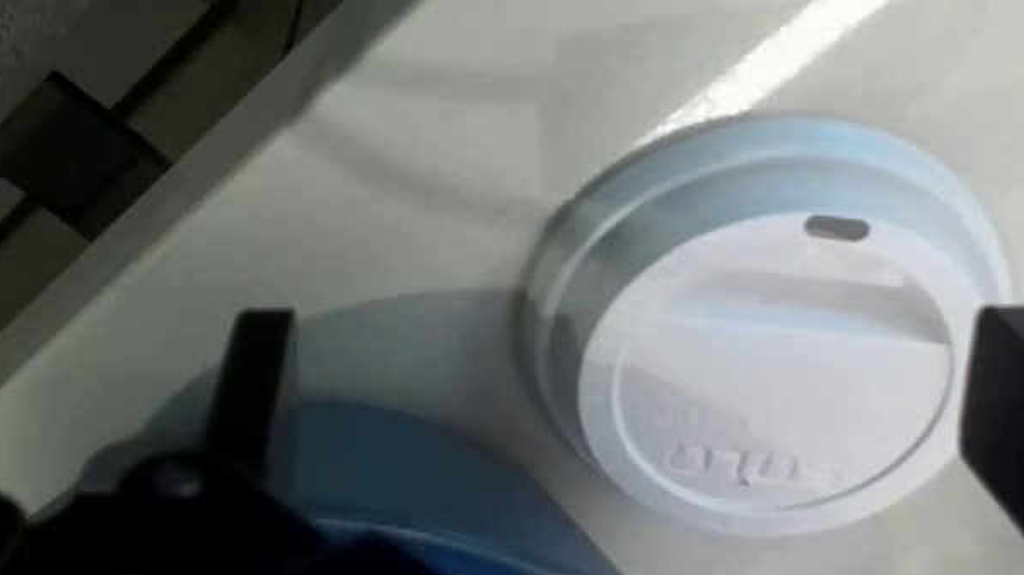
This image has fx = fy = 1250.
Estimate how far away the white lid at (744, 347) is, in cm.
24.1
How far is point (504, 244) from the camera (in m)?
0.242
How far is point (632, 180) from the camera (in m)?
0.232
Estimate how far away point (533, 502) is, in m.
0.232
